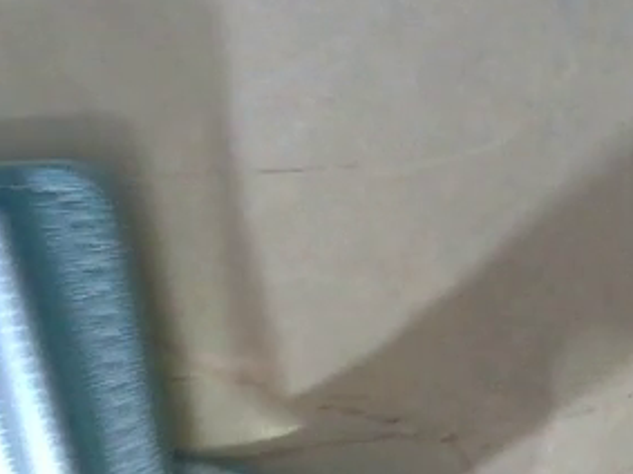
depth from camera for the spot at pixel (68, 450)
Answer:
About 111 mm
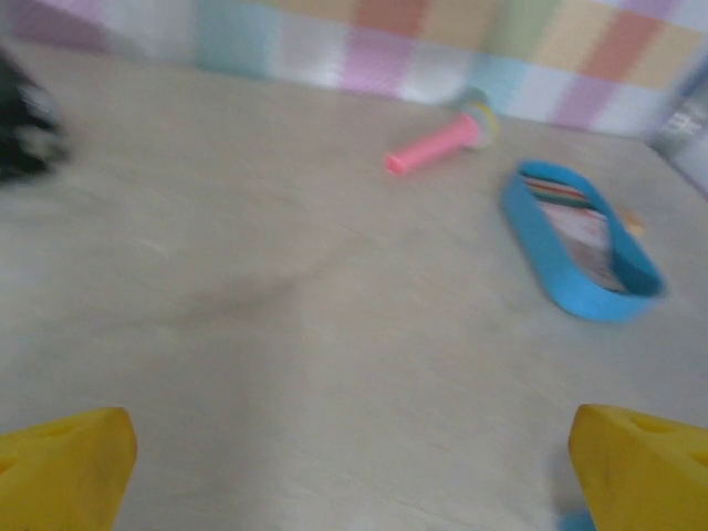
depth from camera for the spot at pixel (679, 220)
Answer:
About 581 mm
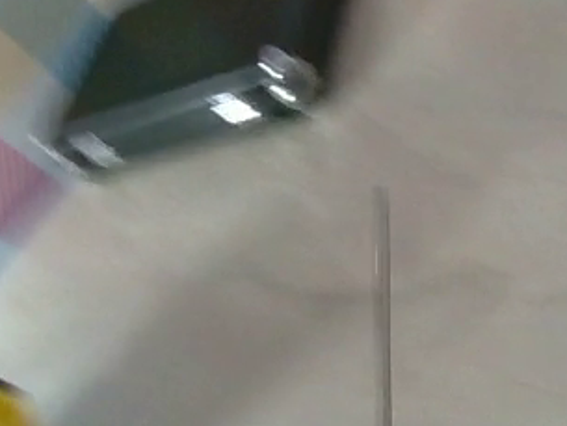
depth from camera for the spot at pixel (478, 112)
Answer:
About 506 mm
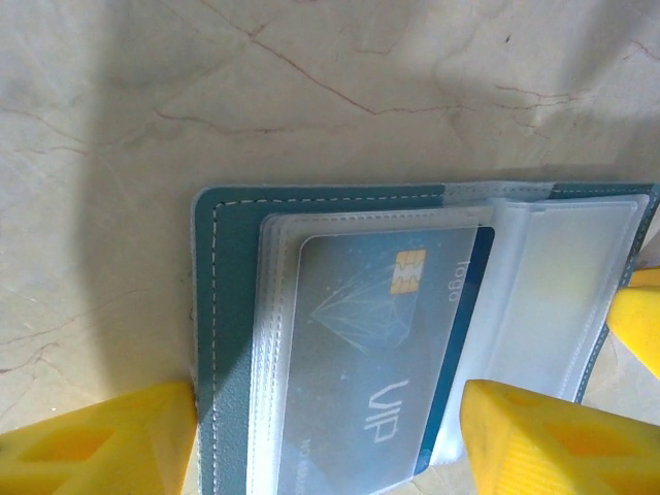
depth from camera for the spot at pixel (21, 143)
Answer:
About 63 mm
